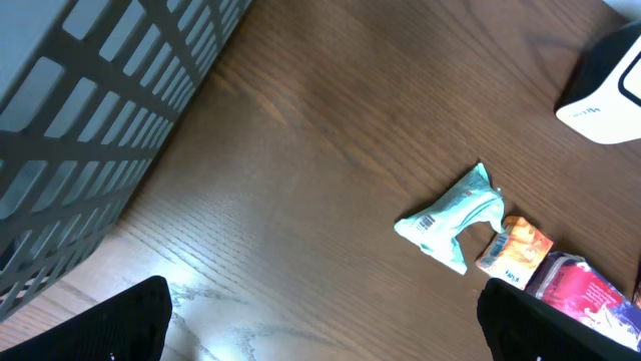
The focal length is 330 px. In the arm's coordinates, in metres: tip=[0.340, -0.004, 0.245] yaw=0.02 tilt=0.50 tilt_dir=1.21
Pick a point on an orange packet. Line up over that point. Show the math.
Orange packet: at (511, 259)
Spot straight below the gripper: (273, 213)
Error right in the image ≈ 0.261 m
Error up in the image ≈ -0.050 m
Image right, in the arm's axes = (cos(yaw), sin(yaw)) = (cos(0.02), sin(0.02)) = (1.000, 0.020)
Image up, in the arm's axes = (-sin(yaw), cos(yaw)) = (-0.020, 1.000)
Move = error right · image right + error up · image up = 0.261 · (1.000, 0.020) + (-0.050) · (-0.020, 1.000) = (0.262, -0.045) m
Target = tip + move = (0.340, -0.004) + (0.262, -0.045) = (0.602, -0.049) m
Distance to move = √(0.262² + (-0.045)²) = 0.266 m
Lined up before the move (within 0.02 m)? 0.266 ≥ 0.02, so no
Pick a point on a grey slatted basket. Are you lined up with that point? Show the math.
Grey slatted basket: at (114, 68)
Spot straight below the gripper: (273, 213)
Error right in the image ≈ -0.081 m
Error up in the image ≈ 0.084 m
Image right, in the arm's axes = (cos(yaw), sin(yaw)) = (cos(0.02), sin(0.02)) = (1.000, 0.020)
Image up, in the arm's axes = (-sin(yaw), cos(yaw)) = (-0.020, 1.000)
Move = error right · image right + error up · image up = -0.081 · (1.000, 0.020) + 0.084 · (-0.020, 1.000) = (-0.083, 0.082) m
Target = tip + move = (0.340, -0.004) + (-0.083, 0.082) = (0.257, 0.078) m
Distance to move = √((-0.083)² + 0.082²) = 0.117 m
Lined up (within 0.02 m)? 0.117 ≥ 0.02, so no
